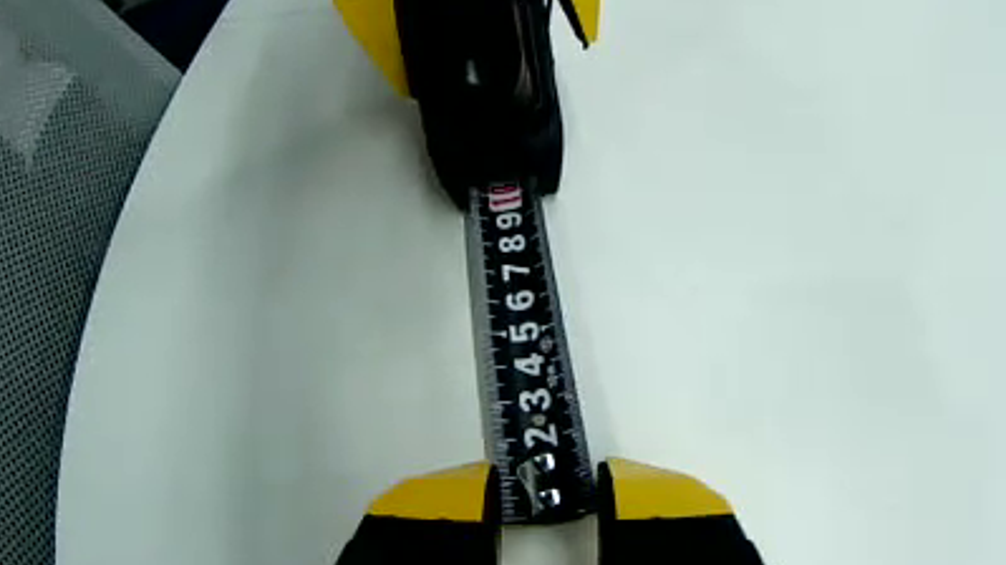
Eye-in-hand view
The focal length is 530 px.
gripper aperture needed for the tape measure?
around 24 millimeters

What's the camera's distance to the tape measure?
around 121 millimeters

